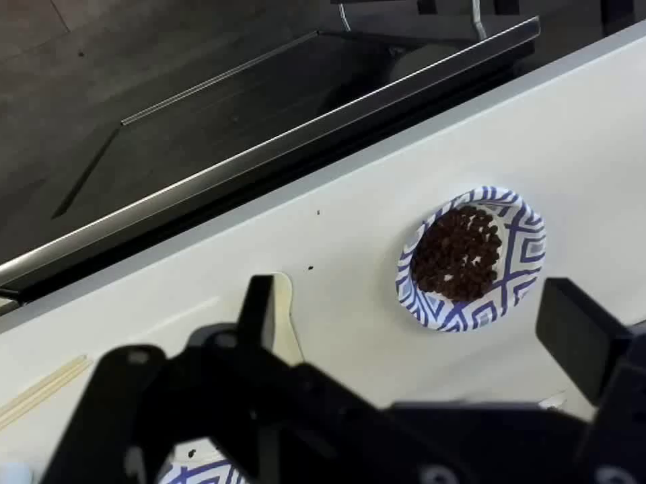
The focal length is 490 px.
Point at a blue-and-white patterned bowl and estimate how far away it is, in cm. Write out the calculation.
Pixel: (447, 316)
Edges: (414, 316), (528, 206)
Size in the image = √((528 − 414)² + (316 − 206)²) = 158 px
Actual size ≈ 14.3 cm
Distance from the camera = focal length × actual size ÷ size in the image = 490 × 14.3 ÷ 158 = 44.3 cm
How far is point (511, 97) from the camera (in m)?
0.438
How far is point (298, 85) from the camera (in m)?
0.652
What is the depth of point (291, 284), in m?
0.458
